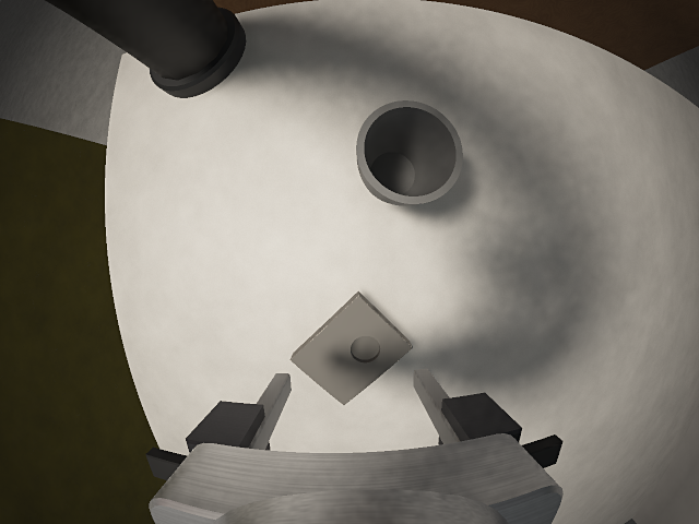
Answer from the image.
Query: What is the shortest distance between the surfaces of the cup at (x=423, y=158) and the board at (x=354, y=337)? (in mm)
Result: 66 mm
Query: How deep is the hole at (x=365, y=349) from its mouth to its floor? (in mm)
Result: 5 mm
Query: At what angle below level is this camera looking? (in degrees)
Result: 83°
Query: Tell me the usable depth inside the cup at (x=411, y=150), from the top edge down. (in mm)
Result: 67 mm
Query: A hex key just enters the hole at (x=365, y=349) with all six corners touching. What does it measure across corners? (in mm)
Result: 22 mm
